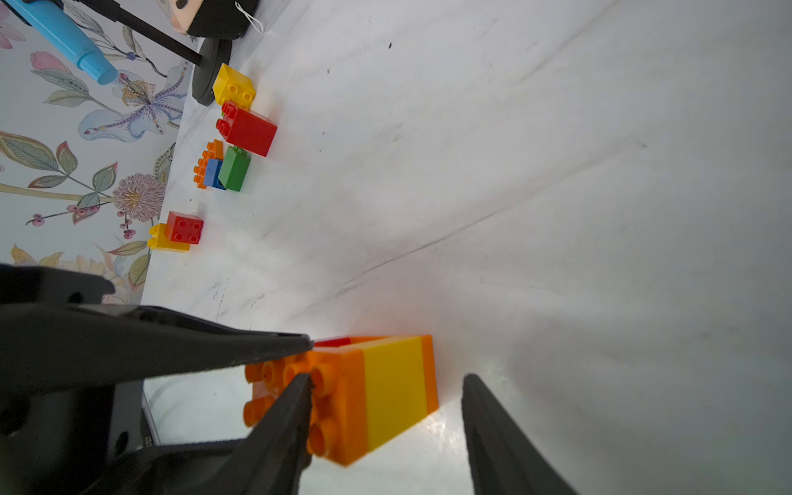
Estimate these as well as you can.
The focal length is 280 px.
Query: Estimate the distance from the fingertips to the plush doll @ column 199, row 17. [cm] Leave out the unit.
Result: 43.7
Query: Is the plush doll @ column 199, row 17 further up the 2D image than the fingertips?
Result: yes
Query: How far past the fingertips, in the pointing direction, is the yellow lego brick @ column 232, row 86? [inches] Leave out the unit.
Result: 11.0
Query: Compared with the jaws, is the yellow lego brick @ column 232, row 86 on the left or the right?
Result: left
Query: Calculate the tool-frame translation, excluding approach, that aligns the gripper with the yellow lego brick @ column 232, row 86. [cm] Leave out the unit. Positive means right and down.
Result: [-17.3, -9.0]
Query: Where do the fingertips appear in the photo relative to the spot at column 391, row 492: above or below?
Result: above
